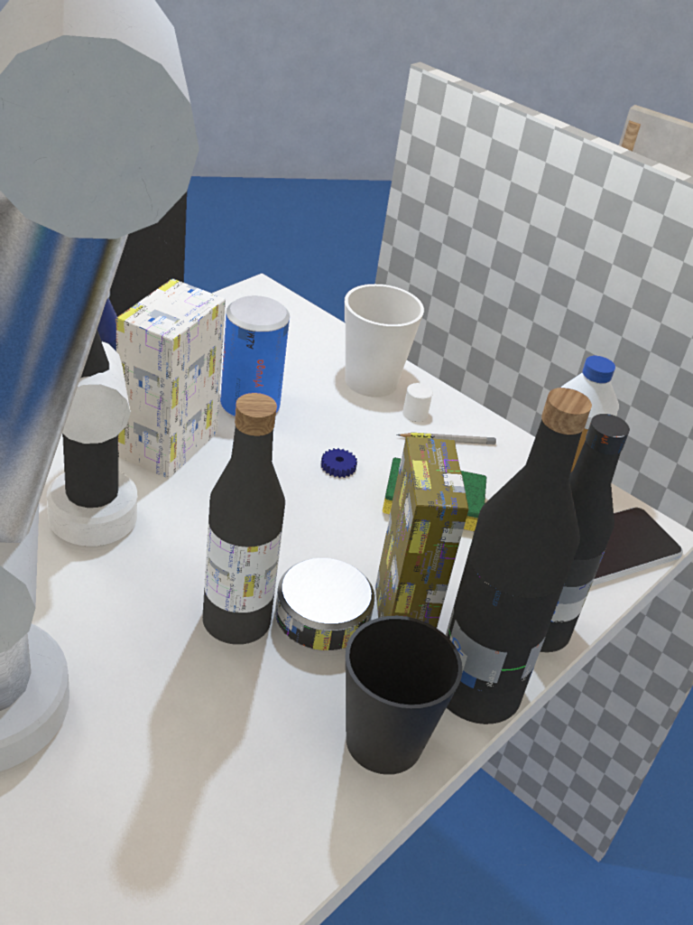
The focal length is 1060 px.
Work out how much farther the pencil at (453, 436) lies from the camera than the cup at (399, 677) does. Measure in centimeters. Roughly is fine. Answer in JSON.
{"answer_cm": 31}
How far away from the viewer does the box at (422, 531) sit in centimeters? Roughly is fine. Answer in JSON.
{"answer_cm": 82}
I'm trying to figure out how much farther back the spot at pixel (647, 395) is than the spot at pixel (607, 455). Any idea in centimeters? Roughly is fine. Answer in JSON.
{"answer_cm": 56}
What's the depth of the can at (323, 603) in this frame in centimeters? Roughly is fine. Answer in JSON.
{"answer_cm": 90}
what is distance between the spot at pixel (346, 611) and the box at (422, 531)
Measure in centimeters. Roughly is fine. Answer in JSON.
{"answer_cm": 12}
